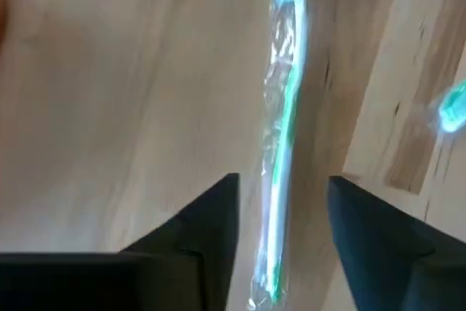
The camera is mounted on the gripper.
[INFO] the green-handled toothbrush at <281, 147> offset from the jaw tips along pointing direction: 0.05 meters.
